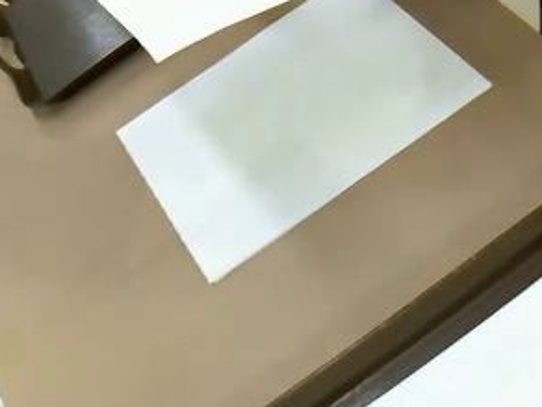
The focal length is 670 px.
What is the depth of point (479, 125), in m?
0.548
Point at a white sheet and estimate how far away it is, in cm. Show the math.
Pixel: (249, 147)
Opposite edges: (164, 207), (421, 27)
Span in the image = sqrt((421 - 164)^2 + (207 - 27)^2) = 314 px
Physical span: about 29.5 cm
Distance = focal length * physical span / span in the image = 670 * 29.5 / 314 = 62.9 cm
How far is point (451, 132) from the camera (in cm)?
55.2
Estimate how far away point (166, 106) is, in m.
0.649
